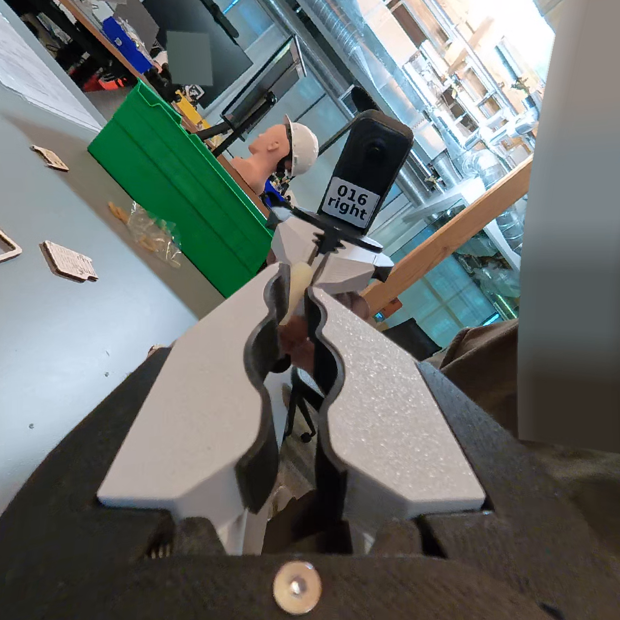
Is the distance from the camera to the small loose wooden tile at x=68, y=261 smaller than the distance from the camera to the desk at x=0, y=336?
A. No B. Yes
A

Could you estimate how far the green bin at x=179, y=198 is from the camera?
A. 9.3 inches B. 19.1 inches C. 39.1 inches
B

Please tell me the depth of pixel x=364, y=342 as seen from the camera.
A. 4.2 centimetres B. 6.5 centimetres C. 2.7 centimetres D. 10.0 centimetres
D

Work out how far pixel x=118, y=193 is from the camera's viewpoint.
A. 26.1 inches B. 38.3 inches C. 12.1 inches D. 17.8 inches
D

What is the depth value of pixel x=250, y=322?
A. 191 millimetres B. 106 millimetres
B

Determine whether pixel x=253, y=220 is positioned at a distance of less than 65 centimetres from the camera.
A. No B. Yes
B

